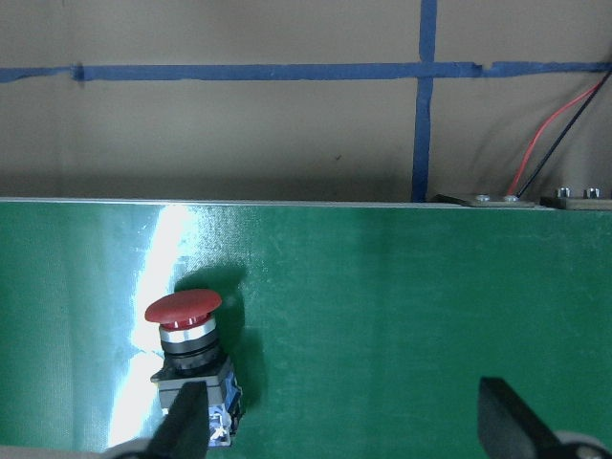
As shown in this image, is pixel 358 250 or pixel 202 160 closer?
pixel 358 250

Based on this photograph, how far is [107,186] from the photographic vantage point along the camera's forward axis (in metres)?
0.318

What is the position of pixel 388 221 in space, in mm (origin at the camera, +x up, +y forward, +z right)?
(4, 234, 43)

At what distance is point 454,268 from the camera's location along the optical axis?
23.6 cm

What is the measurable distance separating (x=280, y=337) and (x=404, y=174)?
0.447ft

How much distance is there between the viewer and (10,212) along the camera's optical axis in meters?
0.251

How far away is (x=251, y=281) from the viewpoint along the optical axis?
0.810 ft

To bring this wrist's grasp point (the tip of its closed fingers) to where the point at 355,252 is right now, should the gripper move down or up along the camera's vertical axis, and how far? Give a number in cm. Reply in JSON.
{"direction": "up", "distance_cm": 4.5}

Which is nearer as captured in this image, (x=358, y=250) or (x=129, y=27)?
(x=358, y=250)

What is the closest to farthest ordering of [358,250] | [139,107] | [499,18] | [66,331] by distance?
1. [358,250]
2. [66,331]
3. [499,18]
4. [139,107]

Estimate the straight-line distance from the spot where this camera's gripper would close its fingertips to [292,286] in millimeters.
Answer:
92

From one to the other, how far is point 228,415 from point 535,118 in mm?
261

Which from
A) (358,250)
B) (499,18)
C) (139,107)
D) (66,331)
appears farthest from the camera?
(139,107)

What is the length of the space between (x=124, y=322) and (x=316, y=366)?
0.113m

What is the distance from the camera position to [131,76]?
0.306 meters

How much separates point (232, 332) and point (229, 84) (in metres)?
0.164

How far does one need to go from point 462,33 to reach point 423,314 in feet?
0.593

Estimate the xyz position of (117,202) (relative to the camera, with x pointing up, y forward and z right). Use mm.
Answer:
(15, 246, -105)

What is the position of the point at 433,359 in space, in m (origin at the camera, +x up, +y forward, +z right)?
(-0.071, 0.244, 0.069)

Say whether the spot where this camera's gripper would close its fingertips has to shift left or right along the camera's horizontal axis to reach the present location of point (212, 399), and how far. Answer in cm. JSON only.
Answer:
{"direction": "left", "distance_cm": 6.0}

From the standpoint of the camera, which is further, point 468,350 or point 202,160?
point 202,160

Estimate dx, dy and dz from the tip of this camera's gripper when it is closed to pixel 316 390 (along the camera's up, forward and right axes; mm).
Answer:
(-34, 92, -7)

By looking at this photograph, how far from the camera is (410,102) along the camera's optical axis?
0.294m

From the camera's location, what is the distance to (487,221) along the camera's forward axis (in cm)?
23.0

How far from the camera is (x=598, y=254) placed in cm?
22.8

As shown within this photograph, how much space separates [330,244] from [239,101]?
5.03 inches

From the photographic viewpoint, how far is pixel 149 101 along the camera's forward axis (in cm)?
30.7
